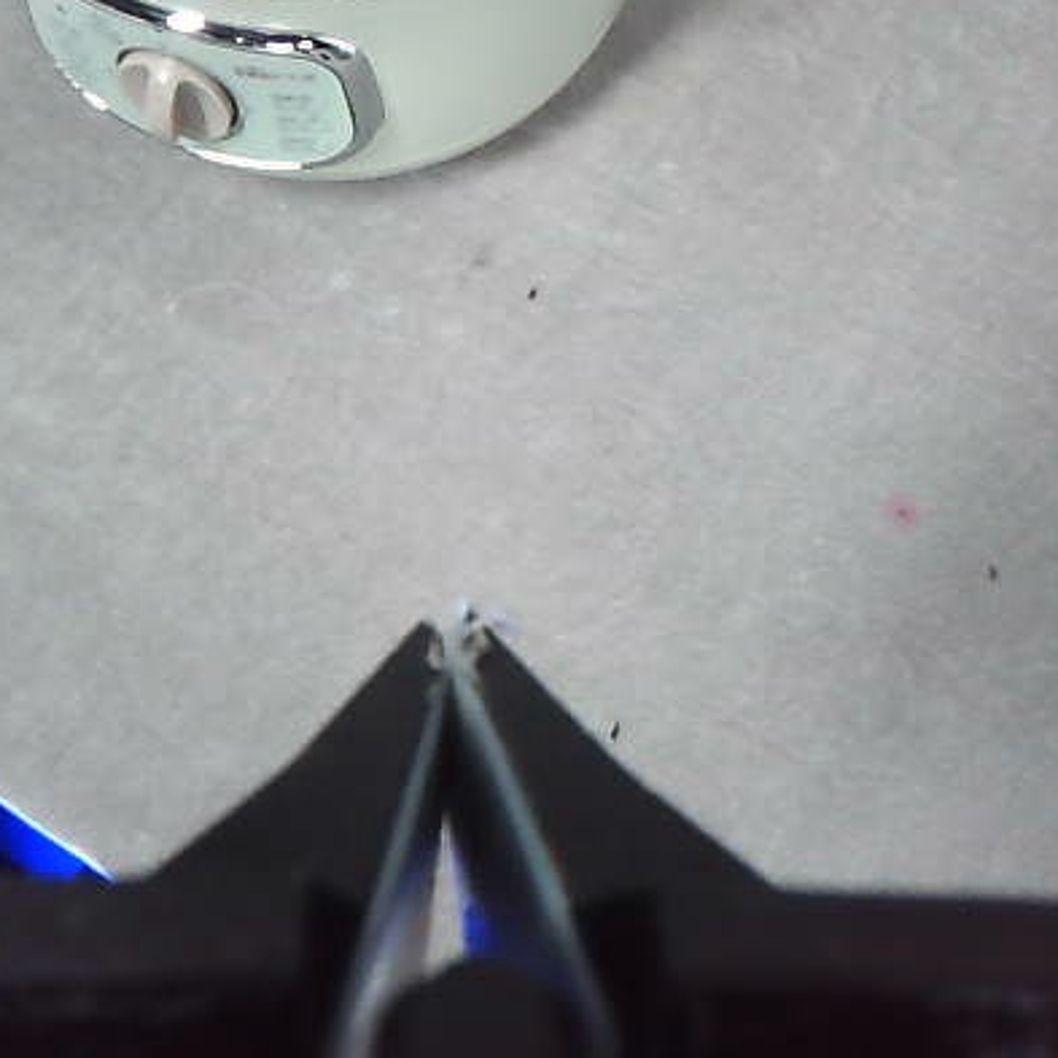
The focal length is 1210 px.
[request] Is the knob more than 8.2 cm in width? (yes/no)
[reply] no
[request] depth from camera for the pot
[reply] ~36.9 cm
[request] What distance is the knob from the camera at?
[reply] ~38.7 cm
